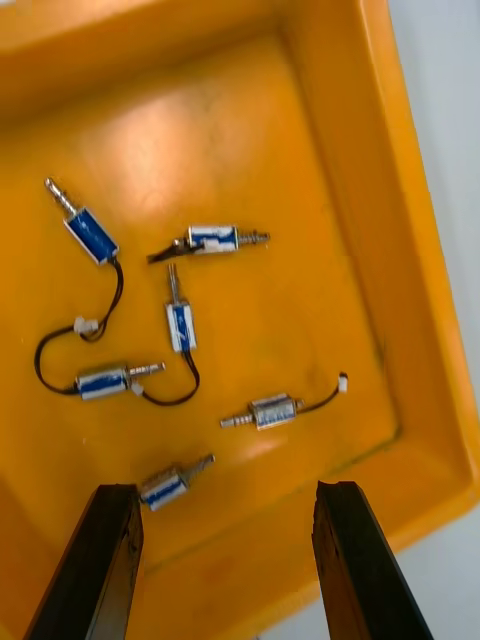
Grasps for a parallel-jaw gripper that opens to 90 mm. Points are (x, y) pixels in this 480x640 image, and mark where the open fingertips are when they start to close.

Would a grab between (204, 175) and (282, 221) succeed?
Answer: No

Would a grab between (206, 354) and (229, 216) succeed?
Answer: Yes

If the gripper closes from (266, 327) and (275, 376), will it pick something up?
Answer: No

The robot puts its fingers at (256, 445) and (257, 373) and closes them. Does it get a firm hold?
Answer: Yes

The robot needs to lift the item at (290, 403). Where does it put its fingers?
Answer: [[251, 389], [261, 431]]

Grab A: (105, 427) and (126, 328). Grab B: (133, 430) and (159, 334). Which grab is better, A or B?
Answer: A

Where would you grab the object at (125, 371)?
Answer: [[115, 347], [115, 408]]

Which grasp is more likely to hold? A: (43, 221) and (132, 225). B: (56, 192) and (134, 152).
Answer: A

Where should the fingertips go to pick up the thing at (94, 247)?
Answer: [[53, 240], [105, 199]]

